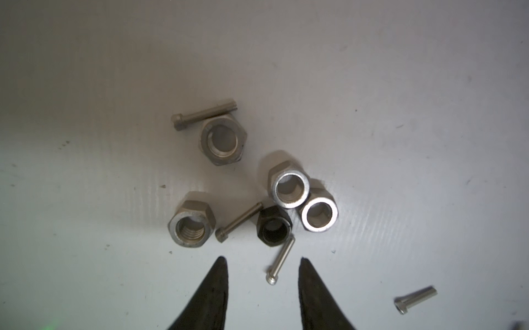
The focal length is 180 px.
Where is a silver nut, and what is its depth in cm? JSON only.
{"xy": [191, 225], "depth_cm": 11.6}
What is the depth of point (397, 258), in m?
0.141
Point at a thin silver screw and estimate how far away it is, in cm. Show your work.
Location: (274, 268)
Opposite edges: (268, 283), (289, 237)
Apparent span = sqrt((289 - 268)^2 + (283 - 237)^2) = 51 px
Real span ≈ 3.4 cm
Depth = focal length * real span / apparent span = 180 * 3.4 / 51 = 12.0 cm
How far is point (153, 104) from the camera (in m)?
0.100
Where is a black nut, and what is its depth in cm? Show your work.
Location: (274, 222)
Opposite edges: (267, 207), (279, 244)
Apparent span = sqrt((279 - 267)^2 + (244 - 207)^2) = 39 px
Real span ≈ 2.4 cm
Depth = focal length * real span / apparent span = 180 * 2.4 / 39 = 11.1 cm
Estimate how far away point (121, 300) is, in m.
0.129
